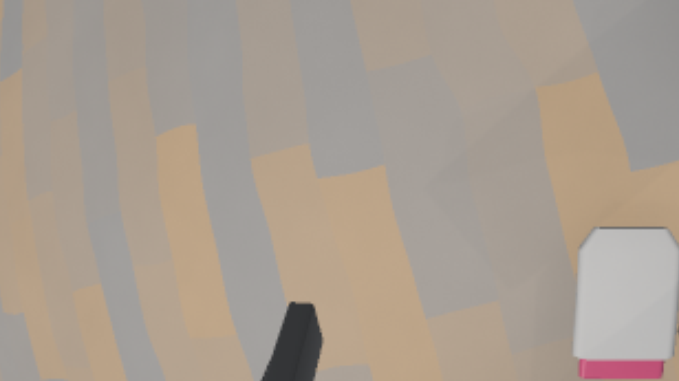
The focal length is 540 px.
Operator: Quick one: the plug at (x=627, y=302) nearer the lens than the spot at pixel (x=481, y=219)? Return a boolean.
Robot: true
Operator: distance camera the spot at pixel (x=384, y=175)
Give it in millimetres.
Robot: 165 millimetres
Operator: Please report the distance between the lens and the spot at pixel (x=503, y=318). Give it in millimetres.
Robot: 151 millimetres
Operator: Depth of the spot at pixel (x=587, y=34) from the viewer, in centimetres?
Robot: 13.9 centimetres
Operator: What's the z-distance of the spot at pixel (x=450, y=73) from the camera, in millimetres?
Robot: 156 millimetres
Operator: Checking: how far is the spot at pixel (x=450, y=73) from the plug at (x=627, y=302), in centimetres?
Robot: 8.4 centimetres
